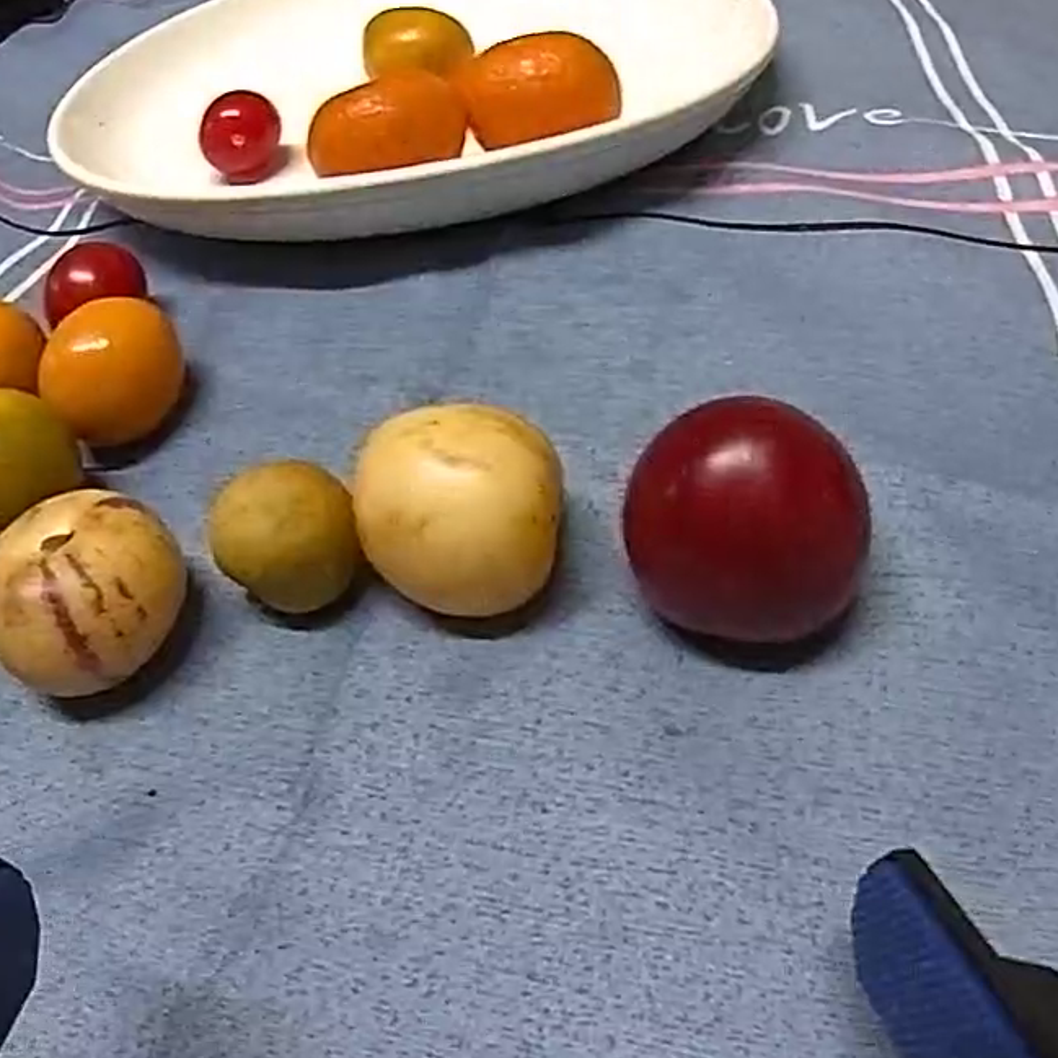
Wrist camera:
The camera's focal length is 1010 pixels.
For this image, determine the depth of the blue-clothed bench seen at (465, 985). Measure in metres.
About 0.133 m.
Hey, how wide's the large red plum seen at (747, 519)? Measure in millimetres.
About 39 mm.
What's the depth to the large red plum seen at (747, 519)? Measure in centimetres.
About 14.3 cm.
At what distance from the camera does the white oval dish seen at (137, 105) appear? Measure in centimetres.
About 34.9 cm.
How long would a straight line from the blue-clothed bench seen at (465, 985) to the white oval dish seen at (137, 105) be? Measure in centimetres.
About 34.9 cm.
